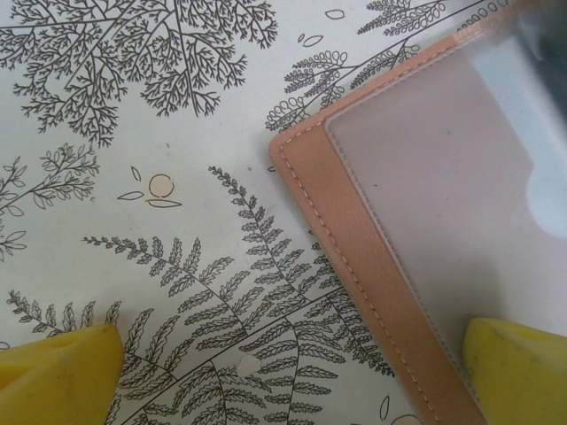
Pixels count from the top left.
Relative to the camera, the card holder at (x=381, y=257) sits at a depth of 9.6 cm.
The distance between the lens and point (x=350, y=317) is 9.8 cm.
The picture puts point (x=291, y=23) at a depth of 10.2 cm.
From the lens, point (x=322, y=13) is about 10.1 cm away.
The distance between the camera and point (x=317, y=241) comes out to 9.9 cm.
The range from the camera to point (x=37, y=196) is 10.4 cm.
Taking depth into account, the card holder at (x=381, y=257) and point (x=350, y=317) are 1.9 cm apart.
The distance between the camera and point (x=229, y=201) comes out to 10.1 cm.
